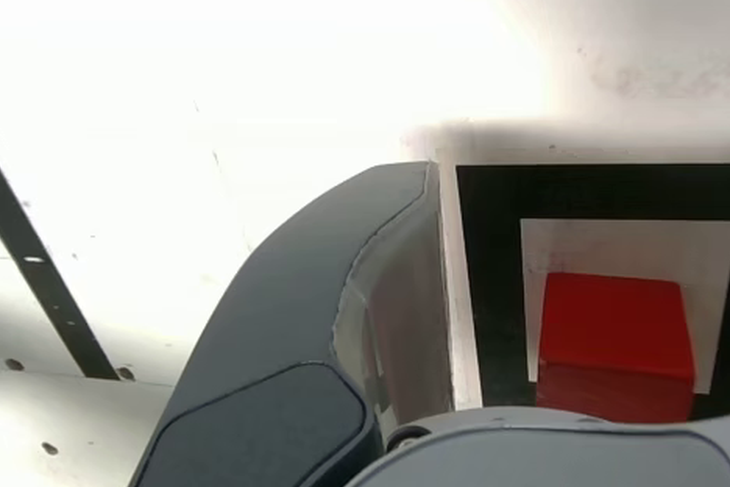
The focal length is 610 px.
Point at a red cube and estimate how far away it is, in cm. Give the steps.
Position in the image: (615, 362)
Edges: (540, 343), (692, 355)
Size in the image = √((692 - 540)² + (355 - 343)²) = 152 px
Physical size ≈ 4.0 cm
Distance from the camera = focal length · physical size / size in the image = 610 · 4.0 / 152 = 16.1 cm
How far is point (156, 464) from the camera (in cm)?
6.7
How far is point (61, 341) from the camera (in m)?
0.271
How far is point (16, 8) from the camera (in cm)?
18.3
